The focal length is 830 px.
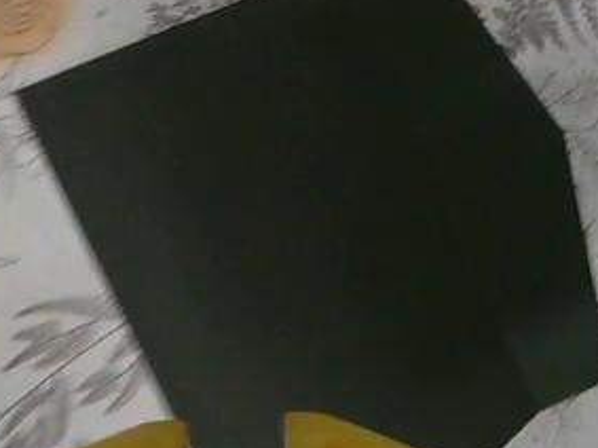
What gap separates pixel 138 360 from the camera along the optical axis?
22.5cm

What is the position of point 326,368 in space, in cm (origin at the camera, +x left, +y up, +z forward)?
(-0.8, -4.4, 25.8)

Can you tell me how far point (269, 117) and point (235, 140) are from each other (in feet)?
0.05

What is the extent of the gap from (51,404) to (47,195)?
0.177 ft

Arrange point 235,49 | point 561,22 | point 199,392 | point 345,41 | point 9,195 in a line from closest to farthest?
1. point 9,195
2. point 199,392
3. point 235,49
4. point 345,41
5. point 561,22

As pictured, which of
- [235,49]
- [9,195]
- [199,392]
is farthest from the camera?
[235,49]

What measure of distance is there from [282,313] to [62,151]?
0.08 m

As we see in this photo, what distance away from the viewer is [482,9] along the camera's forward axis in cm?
32.1

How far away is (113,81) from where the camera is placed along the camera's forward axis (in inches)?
8.99

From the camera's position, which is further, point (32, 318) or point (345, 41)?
point (345, 41)

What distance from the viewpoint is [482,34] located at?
0.30 metres

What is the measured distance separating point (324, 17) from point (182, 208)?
0.09 m

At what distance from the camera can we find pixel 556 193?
1.050 feet

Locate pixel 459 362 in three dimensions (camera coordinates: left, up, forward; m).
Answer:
(-0.053, -0.046, 0.289)

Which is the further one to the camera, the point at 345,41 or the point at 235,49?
the point at 345,41

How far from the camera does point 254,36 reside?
258 mm

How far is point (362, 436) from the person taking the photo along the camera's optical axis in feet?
0.28

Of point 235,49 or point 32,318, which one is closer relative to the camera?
point 32,318

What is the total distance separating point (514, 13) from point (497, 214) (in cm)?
8.6

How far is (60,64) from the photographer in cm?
22.0

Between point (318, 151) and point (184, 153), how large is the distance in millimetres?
48

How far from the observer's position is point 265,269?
24.9 cm

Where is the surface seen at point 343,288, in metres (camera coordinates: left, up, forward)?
(-0.013, -0.020, 0.265)
